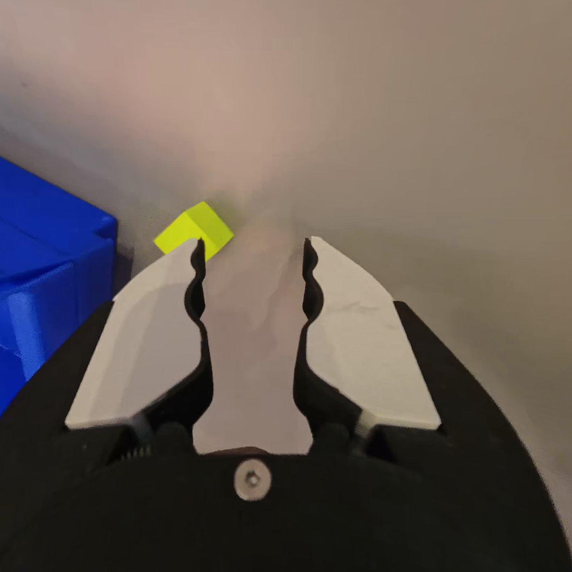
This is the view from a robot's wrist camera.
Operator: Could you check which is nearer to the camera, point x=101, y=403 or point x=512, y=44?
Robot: point x=101, y=403
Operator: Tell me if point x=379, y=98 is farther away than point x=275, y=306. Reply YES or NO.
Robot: NO
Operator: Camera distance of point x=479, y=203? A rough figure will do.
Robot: 0.13 metres
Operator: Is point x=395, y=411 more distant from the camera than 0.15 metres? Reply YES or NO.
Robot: NO
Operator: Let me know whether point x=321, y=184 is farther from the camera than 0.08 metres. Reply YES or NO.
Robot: YES
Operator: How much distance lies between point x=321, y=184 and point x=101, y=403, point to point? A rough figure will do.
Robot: 0.12 metres
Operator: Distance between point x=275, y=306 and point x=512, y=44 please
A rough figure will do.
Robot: 0.15 metres
